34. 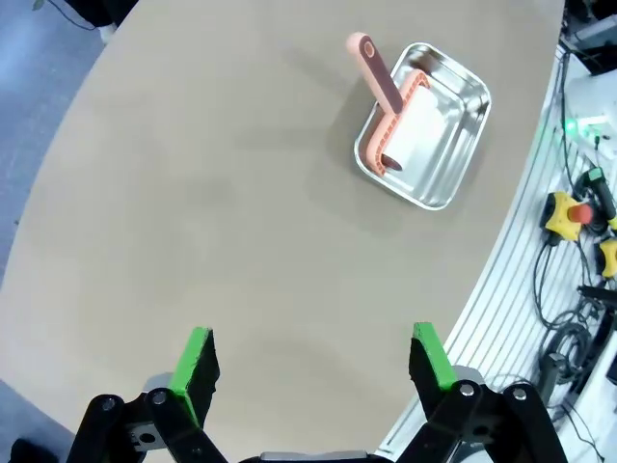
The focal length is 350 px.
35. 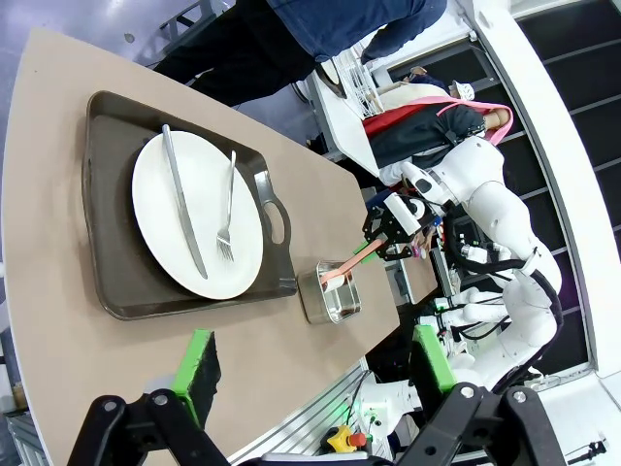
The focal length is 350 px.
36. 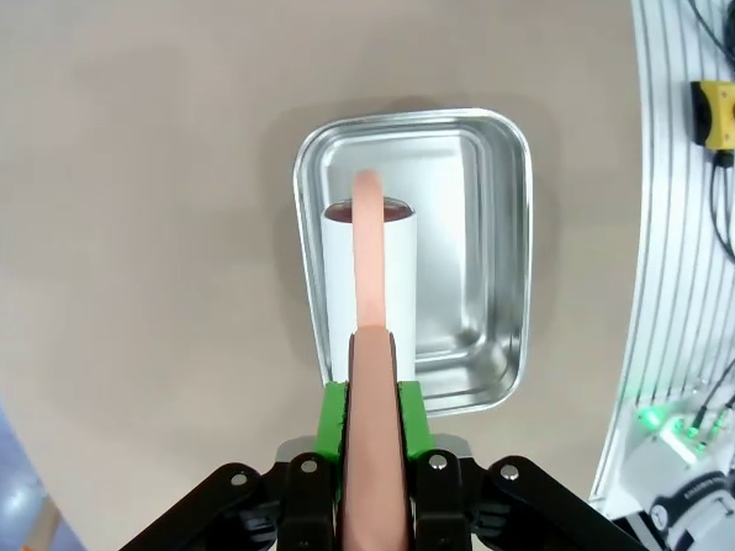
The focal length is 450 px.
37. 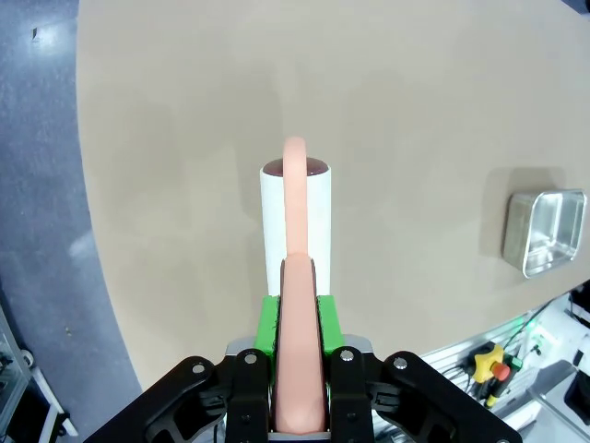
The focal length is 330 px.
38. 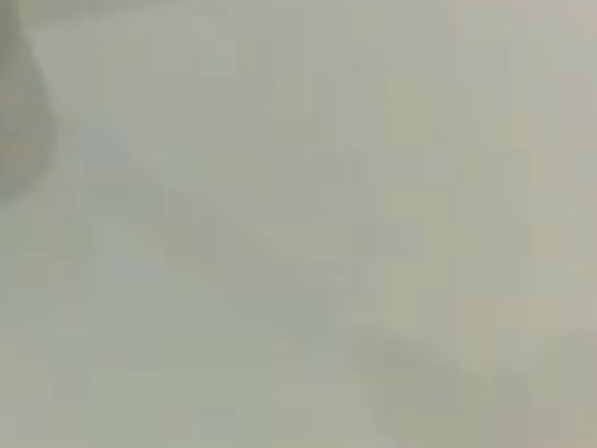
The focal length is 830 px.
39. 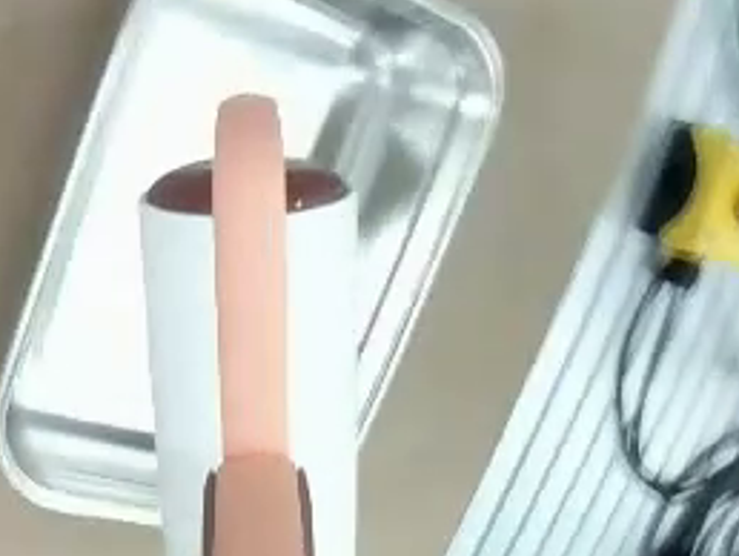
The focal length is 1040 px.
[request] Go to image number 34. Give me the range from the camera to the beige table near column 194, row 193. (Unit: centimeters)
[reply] 39.1
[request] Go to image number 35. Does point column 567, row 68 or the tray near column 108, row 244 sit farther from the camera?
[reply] point column 567, row 68
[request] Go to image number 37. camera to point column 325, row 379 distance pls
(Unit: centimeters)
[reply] 10.6
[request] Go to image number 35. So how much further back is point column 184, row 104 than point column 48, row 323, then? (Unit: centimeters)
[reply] 29.1
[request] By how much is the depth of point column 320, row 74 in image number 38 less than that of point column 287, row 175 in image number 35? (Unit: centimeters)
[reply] 44.4
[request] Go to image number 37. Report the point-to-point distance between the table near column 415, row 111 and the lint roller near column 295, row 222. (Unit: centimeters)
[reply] 26.2
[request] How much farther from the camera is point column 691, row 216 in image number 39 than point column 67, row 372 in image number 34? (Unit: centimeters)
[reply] 26.6
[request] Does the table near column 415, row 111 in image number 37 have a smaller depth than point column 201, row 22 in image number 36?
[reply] No
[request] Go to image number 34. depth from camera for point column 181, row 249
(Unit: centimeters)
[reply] 39.3
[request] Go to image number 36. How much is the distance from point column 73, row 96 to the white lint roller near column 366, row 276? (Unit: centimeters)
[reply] 26.3
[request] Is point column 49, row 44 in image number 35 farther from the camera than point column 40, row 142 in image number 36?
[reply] Yes
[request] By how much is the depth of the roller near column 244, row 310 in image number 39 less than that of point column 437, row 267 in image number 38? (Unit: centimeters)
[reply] 21.7
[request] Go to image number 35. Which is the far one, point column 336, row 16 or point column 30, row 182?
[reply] point column 336, row 16
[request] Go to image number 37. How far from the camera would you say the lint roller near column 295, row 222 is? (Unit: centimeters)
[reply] 16.0
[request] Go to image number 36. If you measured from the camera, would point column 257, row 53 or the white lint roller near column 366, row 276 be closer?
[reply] white lint roller near column 366, row 276
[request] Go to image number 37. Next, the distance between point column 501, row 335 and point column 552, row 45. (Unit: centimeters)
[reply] 70.3
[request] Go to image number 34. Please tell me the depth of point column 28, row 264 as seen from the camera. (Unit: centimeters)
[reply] 36.8
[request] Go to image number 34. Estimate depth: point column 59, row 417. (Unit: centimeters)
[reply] 38.1
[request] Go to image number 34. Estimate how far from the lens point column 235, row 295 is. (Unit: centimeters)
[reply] 40.4
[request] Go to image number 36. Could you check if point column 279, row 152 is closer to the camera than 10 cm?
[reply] No
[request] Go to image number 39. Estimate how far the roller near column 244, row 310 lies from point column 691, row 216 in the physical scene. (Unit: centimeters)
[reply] 53.6
